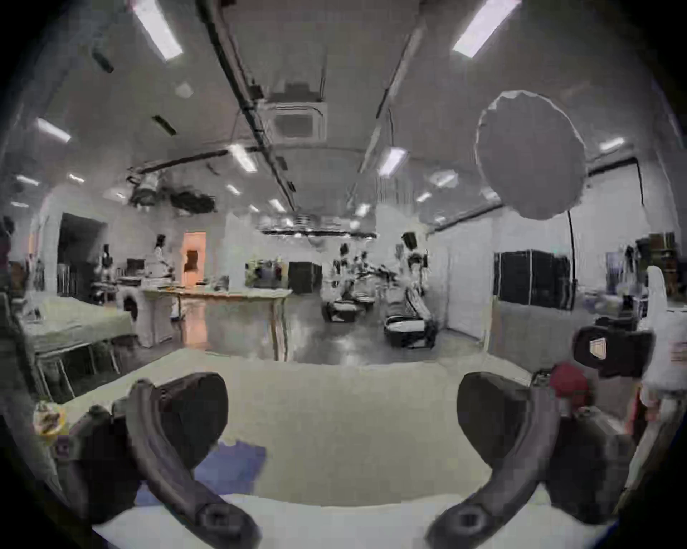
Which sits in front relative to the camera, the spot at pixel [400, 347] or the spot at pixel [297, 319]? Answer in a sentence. It's the spot at pixel [400, 347].
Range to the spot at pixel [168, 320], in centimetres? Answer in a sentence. It's about 206cm away.
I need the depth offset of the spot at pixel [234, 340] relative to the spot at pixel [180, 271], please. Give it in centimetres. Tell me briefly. -339cm.
